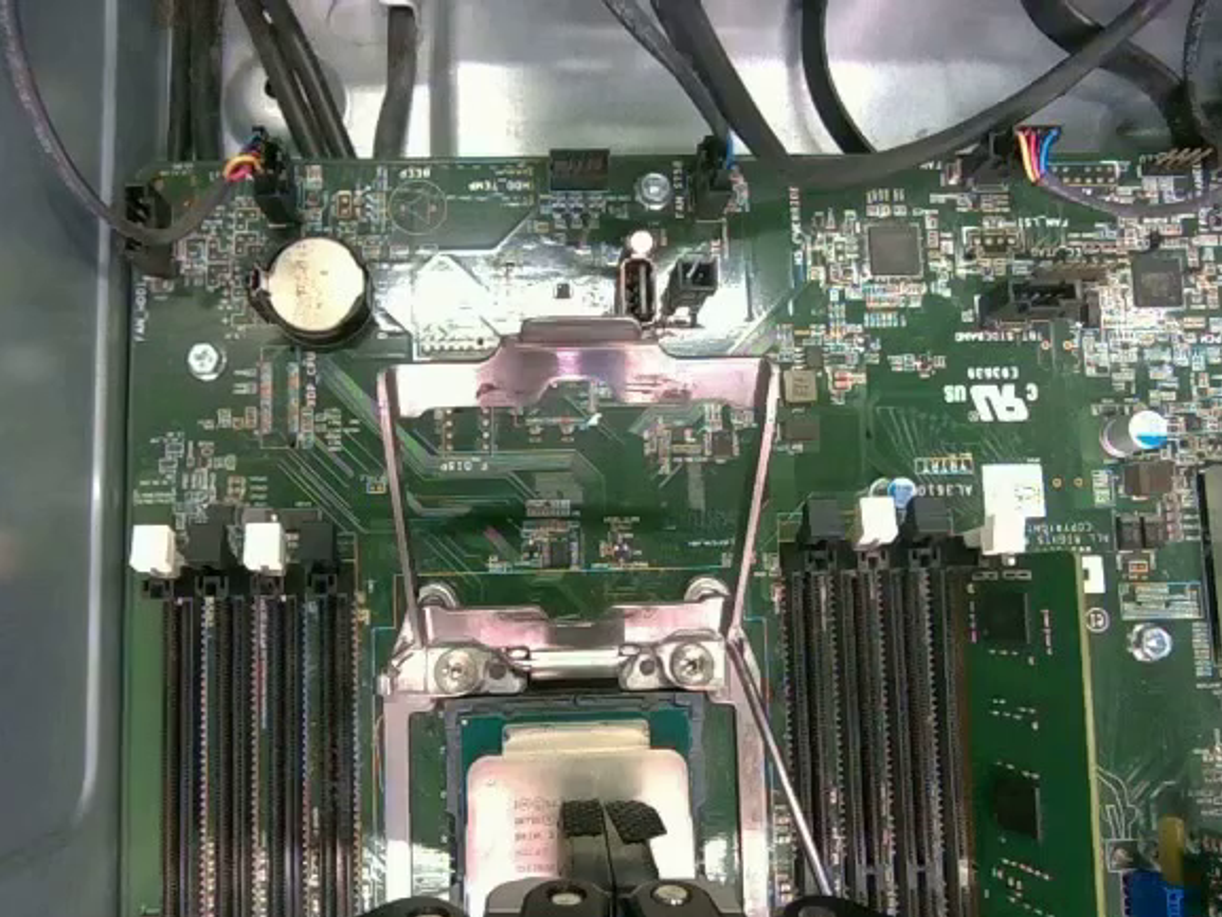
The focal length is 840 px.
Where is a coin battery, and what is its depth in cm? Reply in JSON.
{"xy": [316, 289], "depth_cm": 17.0}
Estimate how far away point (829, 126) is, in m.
0.190
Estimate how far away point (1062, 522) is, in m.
0.176
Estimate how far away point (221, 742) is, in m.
0.165
